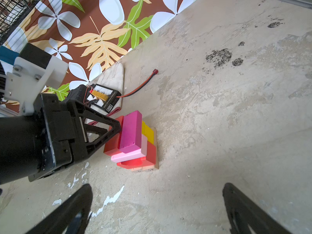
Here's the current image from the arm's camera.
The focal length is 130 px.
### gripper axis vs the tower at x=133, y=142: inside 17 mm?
no

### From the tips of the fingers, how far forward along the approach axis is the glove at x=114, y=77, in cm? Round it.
That'd be 42 cm.

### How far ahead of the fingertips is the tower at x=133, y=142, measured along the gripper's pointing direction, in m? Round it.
0.09 m more.

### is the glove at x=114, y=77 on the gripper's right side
no

